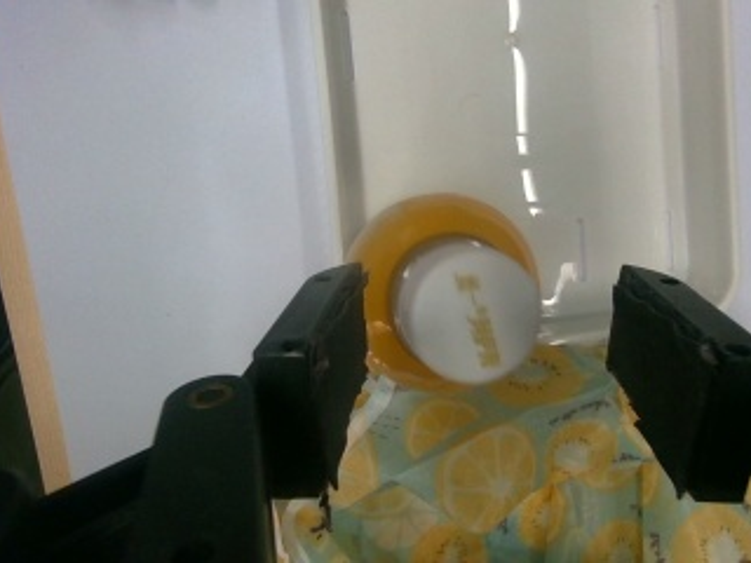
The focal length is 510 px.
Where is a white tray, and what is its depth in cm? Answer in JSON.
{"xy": [531, 104], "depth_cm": 27.4}
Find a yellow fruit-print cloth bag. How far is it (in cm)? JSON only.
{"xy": [503, 472], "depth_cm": 20.5}
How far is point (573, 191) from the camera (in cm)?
28.2
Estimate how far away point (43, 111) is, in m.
0.240
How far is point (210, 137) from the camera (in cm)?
25.2
